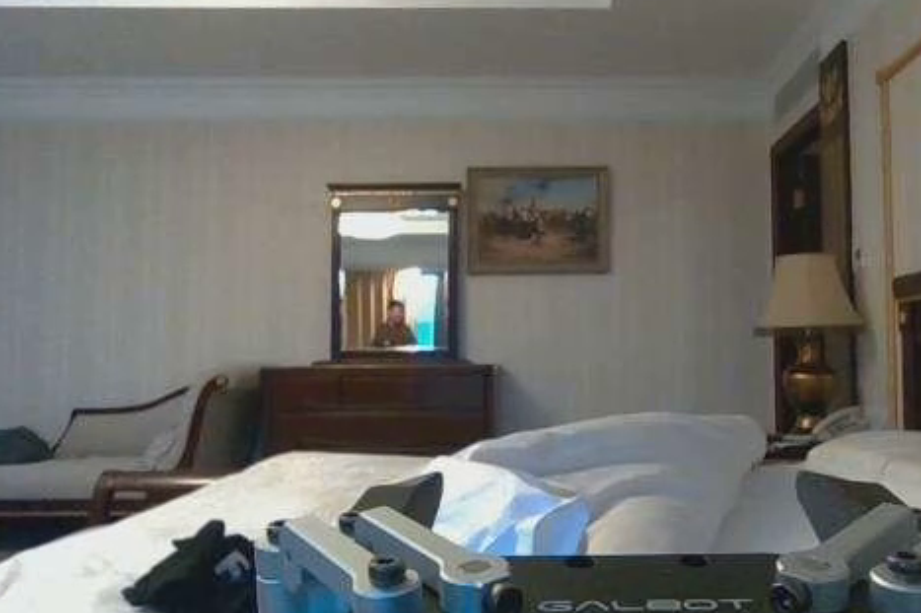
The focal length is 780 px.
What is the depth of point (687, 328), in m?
4.320
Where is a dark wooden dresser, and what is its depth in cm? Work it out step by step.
Pixel: (375, 407)
Opposite edges: (263, 408), (494, 408)
Apparent size = 494 - 263 = 231 px
Actual size ≈ 111.7 cm
Distance = focal length * actual size / apparent size = 780 * 111.7 / 231 = 377.2 cm
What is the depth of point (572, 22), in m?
3.600
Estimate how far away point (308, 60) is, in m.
4.000
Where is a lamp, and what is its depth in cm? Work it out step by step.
Pixel: (809, 300)
Opposite edges: (790, 401), (827, 256)
Apparent size = sqrt((827 - 790)^2 + (401 - 256)^2) = 150 px
Actual size ≈ 58.7 cm
Distance = focal length * actual size / apparent size = 780 * 58.7 / 150 = 305.2 cm
